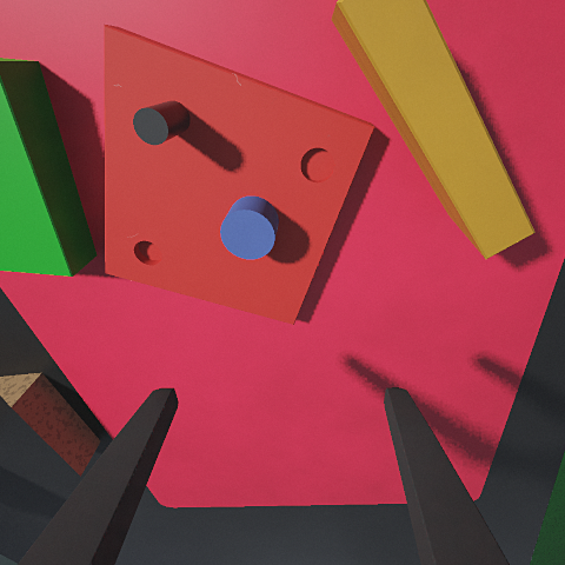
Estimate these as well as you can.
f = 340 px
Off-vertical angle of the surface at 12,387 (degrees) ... 0
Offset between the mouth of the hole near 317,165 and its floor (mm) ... 3
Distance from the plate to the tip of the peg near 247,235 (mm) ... 16
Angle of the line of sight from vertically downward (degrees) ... 34
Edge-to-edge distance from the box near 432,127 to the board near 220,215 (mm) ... 7
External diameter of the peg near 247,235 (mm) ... 22
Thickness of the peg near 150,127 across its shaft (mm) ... 11
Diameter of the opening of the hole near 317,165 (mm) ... 14
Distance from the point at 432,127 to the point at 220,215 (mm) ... 92
